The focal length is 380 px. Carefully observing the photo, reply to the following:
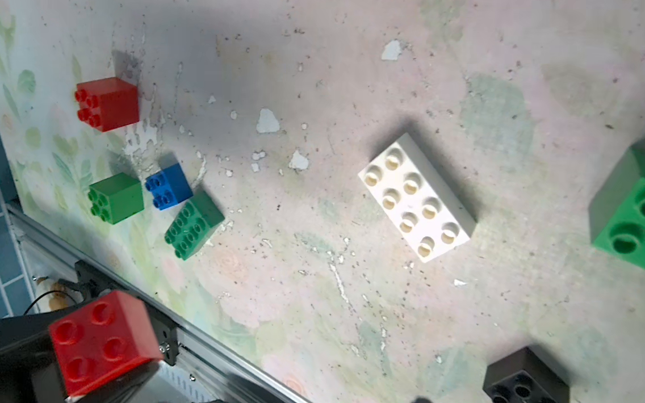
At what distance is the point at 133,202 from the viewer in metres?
0.376

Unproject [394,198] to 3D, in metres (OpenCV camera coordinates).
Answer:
(0.040, -0.001, 0.224)

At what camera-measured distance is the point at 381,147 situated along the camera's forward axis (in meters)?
0.242

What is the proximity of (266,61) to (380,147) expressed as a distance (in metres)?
0.095

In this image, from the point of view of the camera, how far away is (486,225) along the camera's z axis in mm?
228

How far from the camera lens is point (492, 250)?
0.232m

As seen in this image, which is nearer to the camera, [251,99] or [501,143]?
[501,143]

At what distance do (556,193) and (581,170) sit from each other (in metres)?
0.015

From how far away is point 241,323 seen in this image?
379 mm

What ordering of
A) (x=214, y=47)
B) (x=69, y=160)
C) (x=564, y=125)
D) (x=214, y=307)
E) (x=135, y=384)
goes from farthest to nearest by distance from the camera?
(x=69, y=160) → (x=214, y=307) → (x=214, y=47) → (x=564, y=125) → (x=135, y=384)

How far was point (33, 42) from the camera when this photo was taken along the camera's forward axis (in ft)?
1.285

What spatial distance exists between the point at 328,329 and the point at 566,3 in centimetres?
25.0

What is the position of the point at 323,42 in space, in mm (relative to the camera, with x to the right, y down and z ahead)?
(0, -91, 234)

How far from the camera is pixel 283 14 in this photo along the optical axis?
0.241 m

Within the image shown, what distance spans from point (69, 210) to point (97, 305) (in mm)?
407

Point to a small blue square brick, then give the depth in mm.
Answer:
(168, 187), 329 mm

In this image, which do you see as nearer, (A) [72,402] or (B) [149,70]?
(A) [72,402]

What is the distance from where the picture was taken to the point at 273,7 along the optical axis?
24.2 cm
